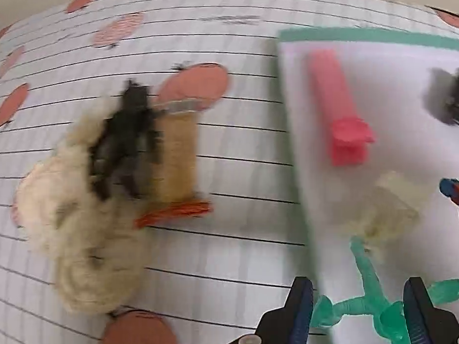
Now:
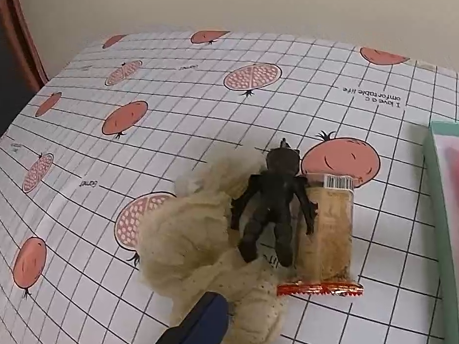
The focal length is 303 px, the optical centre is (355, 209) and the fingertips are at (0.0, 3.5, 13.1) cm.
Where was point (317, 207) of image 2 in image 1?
[162, 135]
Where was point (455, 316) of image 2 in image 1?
[312, 218]
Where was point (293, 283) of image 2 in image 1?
[148, 213]
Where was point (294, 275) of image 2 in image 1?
[148, 205]
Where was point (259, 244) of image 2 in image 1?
[113, 183]
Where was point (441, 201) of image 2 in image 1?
[288, 105]
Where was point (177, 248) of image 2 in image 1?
[44, 206]
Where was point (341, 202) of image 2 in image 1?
[184, 125]
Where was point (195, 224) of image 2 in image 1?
[56, 179]
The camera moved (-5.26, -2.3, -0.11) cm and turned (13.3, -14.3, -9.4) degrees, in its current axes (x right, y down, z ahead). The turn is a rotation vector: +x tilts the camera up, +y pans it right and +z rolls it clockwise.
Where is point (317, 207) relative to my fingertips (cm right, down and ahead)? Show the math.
Match in image 1: (162, 135)
Lens distortion: too large to triangulate
Depth ≈ 20.6 cm
Right of the camera = (x - centre x) * depth / focal length = (317 - 355) * 20.6 / 303 = -2.6 cm
Down from the camera = (y - centre y) * depth / focal length = (207 - 209) * 20.6 / 303 = -0.1 cm
Offset = (right, down, depth) - fingertips = (-2.6, -0.1, 20.6) - (0.0, 3.5, 13.1) = (-2.6, -3.6, 7.5) cm
Would the fingertips close on that exact spot? no
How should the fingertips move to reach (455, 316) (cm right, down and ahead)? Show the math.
Match in image 1: (312, 218)
Lens distortion: too large to triangulate
Depth ≈ 18.0 cm
Right of the camera ≈ 6.5 cm
Down from the camera ≈ 6.9 cm
Offset = (right, down, depth) - fingertips = (6.5, 6.9, 18.0) - (0.0, 3.5, 13.1) = (6.5, 3.4, 4.9) cm
Would the fingertips close on that exact spot? no
